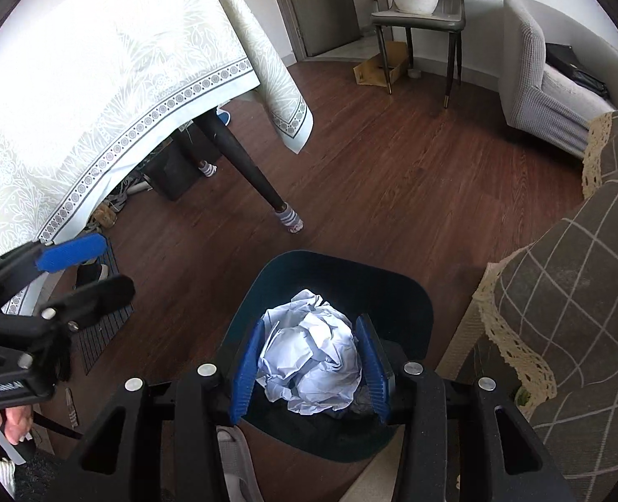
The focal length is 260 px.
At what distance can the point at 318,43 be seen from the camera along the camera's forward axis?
1659 mm

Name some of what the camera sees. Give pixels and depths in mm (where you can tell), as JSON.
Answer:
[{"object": "pale patterned cloth", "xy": [101, 77]}, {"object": "dark leg", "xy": [248, 168], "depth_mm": 520}, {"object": "crumpled white paper ball", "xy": [310, 348], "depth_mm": 101}]

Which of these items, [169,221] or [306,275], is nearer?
[306,275]

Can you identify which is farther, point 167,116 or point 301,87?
point 301,87

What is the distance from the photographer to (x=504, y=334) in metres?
0.167

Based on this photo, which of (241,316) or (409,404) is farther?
(241,316)

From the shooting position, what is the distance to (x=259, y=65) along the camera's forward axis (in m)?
0.300

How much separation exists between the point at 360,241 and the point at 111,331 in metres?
0.898

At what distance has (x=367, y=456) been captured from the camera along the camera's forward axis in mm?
181

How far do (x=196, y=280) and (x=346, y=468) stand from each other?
2.080 ft

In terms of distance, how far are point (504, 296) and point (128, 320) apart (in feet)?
3.154

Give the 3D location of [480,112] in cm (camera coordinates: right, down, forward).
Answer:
(78.7, -63.7, 84.9)

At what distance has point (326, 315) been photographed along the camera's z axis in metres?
0.114

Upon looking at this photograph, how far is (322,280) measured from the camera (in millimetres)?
370

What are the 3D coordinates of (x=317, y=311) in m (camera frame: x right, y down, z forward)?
(0.004, 0.029, 0.119)

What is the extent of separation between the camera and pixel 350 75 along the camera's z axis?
1.290 meters

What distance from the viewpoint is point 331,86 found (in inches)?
48.68

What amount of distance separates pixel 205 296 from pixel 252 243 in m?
0.205
